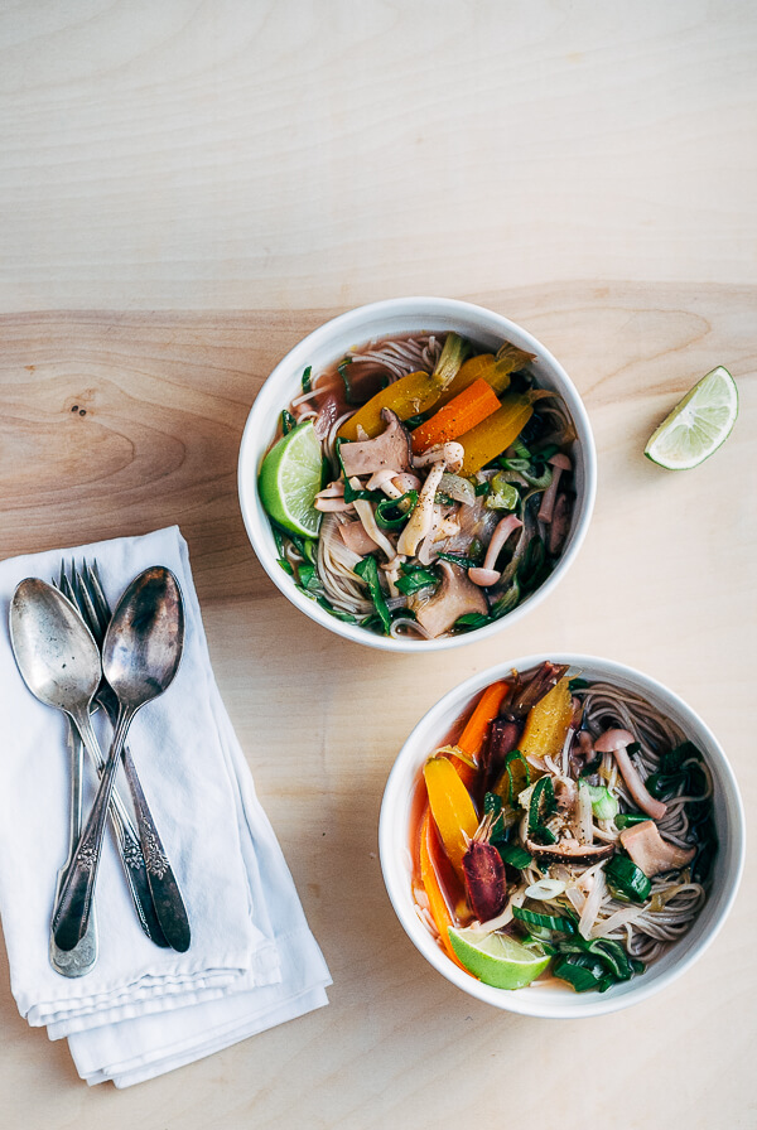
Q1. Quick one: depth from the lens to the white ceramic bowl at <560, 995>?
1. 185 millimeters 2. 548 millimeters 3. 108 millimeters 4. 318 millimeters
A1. 2

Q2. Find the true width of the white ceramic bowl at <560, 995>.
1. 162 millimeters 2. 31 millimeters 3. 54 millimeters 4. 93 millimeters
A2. 1

